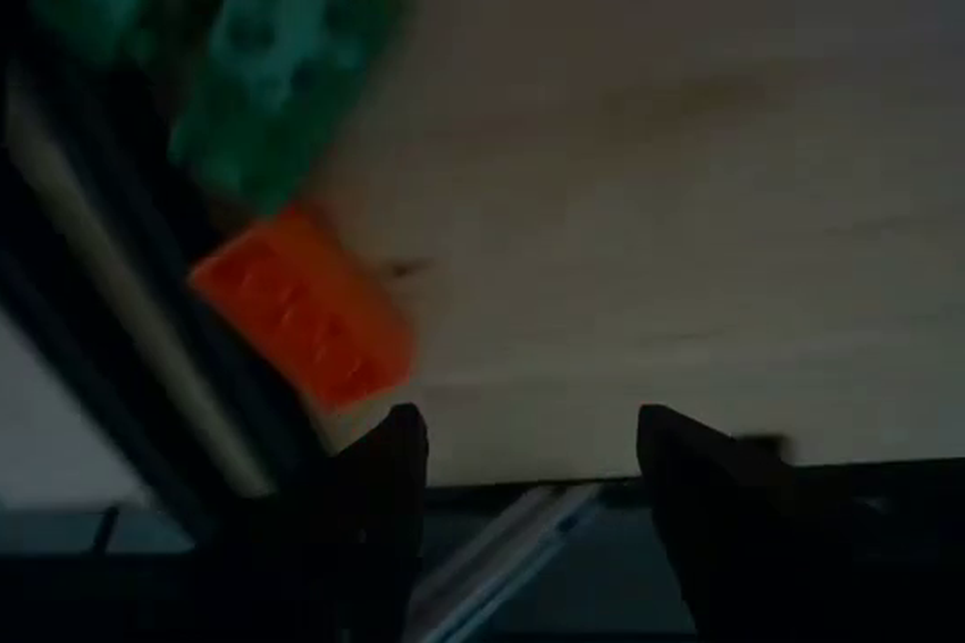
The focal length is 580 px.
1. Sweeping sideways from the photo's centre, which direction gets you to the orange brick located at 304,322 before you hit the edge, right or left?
Left
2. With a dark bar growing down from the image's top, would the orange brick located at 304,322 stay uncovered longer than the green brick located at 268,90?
Yes
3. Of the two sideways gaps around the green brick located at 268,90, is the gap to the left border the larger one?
No
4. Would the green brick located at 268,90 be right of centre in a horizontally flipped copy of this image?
Yes
